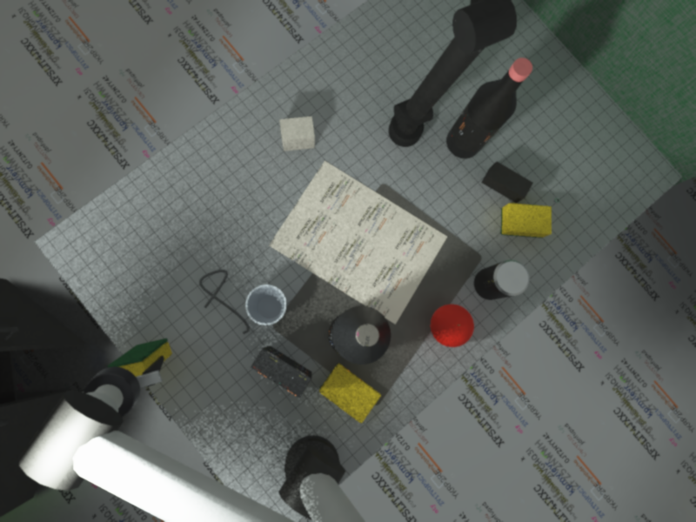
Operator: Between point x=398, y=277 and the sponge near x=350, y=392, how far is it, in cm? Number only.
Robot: 25
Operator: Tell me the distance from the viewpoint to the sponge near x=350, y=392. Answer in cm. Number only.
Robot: 94
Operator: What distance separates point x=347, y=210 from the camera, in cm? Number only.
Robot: 102
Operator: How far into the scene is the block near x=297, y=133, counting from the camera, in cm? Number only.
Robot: 98
